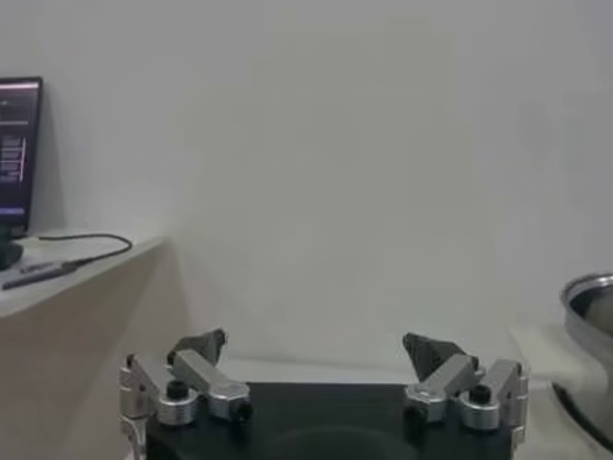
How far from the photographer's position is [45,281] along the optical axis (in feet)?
1.58

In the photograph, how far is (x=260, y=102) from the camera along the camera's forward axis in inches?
27.43

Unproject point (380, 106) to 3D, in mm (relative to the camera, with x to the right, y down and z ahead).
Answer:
(107, -178, 667)

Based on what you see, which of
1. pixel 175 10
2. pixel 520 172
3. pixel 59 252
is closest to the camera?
pixel 59 252

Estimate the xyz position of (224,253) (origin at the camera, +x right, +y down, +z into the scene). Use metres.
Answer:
(-0.132, 0.038, 0.733)

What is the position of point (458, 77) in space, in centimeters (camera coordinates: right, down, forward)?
(21.3, -21.3, 64.4)

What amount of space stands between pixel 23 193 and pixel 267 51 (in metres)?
0.45

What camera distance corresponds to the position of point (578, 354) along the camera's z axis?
323 millimetres

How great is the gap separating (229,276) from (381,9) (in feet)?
1.50

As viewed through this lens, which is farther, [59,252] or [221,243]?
[221,243]

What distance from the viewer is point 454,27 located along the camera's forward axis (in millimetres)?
637

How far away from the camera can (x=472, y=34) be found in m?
0.63

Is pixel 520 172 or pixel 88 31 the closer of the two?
pixel 520 172

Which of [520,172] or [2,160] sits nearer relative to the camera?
[520,172]

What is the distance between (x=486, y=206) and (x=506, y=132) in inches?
4.16

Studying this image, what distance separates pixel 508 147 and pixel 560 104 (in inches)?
3.38

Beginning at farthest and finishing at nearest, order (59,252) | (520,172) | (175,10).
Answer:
(175,10)
(520,172)
(59,252)

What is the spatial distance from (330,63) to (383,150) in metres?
0.15

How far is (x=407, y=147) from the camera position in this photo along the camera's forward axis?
0.67 meters

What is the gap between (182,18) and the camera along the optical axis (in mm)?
703

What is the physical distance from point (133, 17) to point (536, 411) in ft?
2.46

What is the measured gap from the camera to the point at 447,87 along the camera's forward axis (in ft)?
2.13

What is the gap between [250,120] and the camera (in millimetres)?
702
